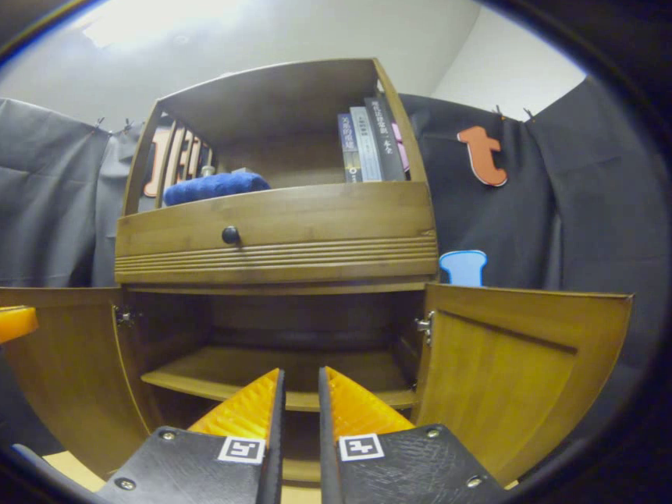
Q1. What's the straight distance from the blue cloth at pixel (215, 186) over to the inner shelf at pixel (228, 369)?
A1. 42.5 centimetres.

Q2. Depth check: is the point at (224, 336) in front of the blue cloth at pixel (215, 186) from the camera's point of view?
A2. No.

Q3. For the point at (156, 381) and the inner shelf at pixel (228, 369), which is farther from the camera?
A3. The inner shelf at pixel (228, 369).

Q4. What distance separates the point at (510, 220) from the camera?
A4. 73.2 centimetres.

